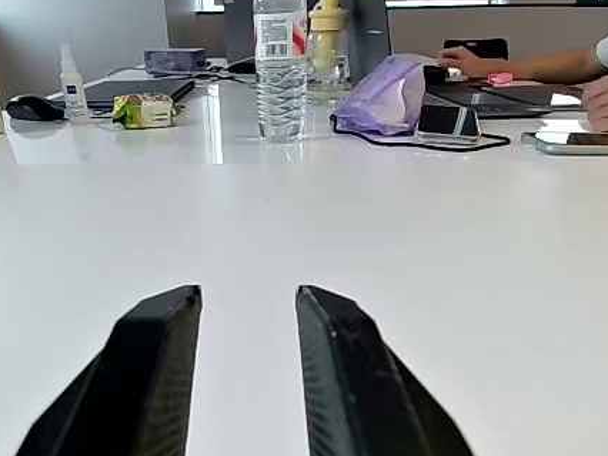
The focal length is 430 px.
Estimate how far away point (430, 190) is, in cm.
42.5
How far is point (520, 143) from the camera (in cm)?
56.8
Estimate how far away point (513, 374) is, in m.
0.204
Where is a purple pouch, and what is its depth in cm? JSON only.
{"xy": [383, 106], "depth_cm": 58.7}
